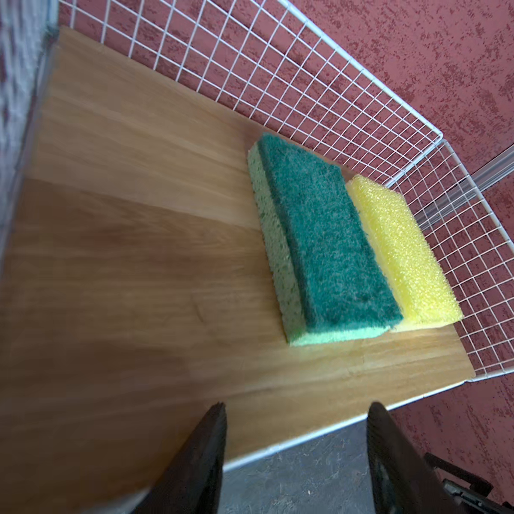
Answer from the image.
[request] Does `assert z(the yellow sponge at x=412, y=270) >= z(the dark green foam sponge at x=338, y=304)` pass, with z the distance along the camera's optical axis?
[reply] Yes.
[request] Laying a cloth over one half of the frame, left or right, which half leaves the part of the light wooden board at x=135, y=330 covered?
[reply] Left.
